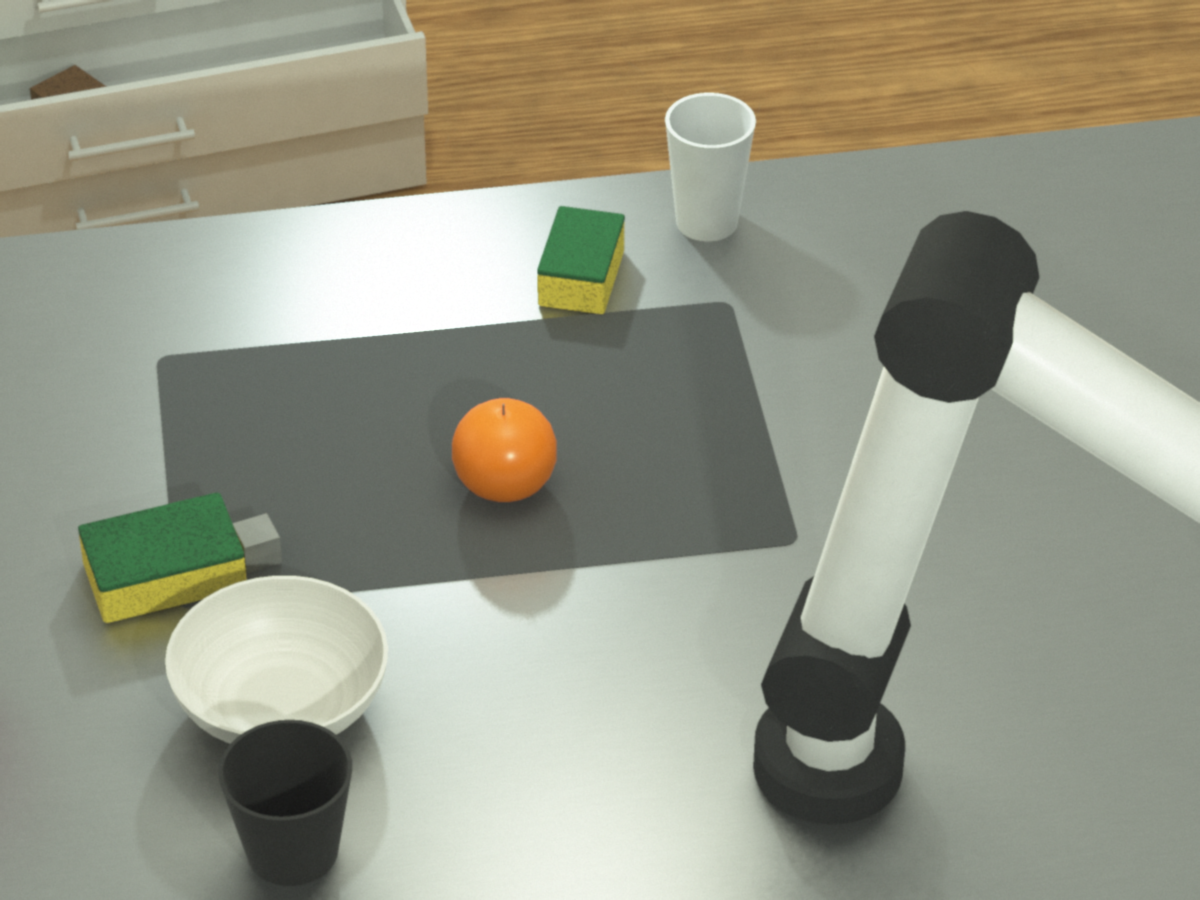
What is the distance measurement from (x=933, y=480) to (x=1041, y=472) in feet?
1.62

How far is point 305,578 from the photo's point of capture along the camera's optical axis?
2.40 m

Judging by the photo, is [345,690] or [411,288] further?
[411,288]

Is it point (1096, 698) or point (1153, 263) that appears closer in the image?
point (1096, 698)

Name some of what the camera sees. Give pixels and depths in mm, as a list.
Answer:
- bowl [276, 656]: 2409 mm

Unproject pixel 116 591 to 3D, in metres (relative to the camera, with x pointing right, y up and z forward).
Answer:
(-0.354, -0.104, 2.419)

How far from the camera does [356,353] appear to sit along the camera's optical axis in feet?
8.73

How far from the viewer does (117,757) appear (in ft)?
7.69

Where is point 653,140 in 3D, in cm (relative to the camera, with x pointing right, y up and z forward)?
(6.4, 37.1, 395.6)

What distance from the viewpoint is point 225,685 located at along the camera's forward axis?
2.39 metres

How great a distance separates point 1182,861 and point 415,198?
919 mm

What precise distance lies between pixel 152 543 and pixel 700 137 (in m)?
0.62

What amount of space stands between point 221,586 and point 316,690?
0.12 m

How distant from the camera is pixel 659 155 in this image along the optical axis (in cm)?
393.5

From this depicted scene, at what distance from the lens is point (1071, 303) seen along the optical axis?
2.71m

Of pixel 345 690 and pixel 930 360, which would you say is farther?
pixel 345 690

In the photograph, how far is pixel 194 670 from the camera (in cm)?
237.6

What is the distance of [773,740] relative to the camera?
90.97 inches
